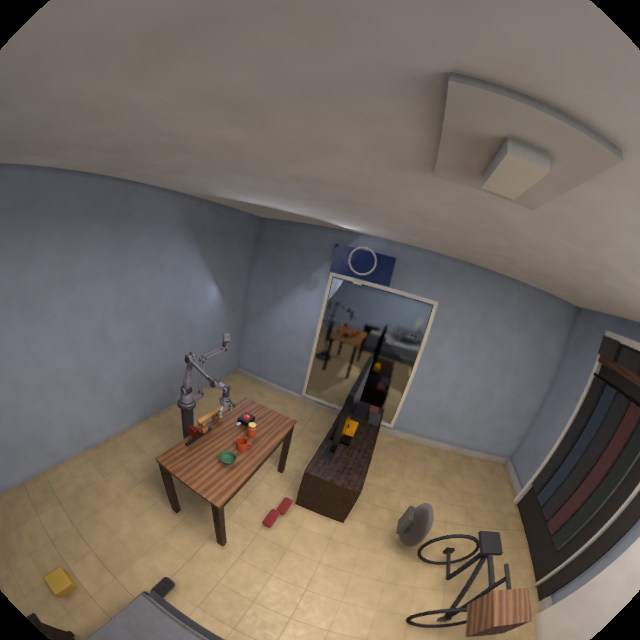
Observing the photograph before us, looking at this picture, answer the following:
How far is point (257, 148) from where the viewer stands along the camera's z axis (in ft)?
3.035

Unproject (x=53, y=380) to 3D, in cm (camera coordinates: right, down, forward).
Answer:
(-236.9, 53.8, 129.0)

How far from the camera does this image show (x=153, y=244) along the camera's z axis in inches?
83.27

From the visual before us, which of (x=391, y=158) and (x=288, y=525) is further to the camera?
(x=288, y=525)

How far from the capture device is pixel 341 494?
182.8cm

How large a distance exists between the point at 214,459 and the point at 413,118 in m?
2.153

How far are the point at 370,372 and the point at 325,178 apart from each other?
2759 millimetres

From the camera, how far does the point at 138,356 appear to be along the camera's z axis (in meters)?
2.283

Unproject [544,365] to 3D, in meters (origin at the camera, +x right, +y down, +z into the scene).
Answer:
(3.257, 0.660, 2.597)

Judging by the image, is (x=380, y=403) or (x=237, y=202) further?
(x=380, y=403)

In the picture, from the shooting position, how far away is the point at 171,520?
1.432m

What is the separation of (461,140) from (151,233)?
103.49 inches

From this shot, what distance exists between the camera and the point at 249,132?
759 mm

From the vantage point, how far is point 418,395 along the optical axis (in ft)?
10.977

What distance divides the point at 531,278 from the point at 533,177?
2.495 meters

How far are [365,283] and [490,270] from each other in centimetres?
172.4

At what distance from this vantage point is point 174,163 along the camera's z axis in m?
1.180

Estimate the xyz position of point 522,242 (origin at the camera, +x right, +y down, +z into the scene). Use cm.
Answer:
(124.2, -47.5, 114.7)

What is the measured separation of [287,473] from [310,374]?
1.632 m

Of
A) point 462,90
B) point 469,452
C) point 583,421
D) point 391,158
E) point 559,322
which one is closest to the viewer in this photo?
point 462,90

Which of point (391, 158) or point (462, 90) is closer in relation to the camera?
point (462, 90)

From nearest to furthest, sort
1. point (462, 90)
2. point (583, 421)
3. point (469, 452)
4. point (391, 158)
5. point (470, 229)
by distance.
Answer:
1. point (462, 90)
2. point (391, 158)
3. point (470, 229)
4. point (583, 421)
5. point (469, 452)

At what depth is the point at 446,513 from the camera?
2.038 metres
